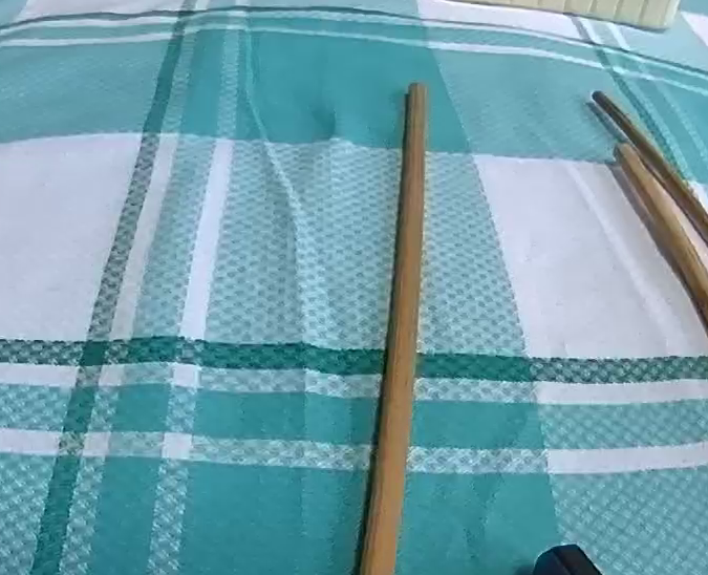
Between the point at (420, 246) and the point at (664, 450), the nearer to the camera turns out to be the point at (664, 450).
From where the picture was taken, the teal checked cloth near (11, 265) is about 0.144 metres away.
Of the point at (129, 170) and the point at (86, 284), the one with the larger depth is the point at (129, 170).
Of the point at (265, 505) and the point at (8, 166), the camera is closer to the point at (265, 505).
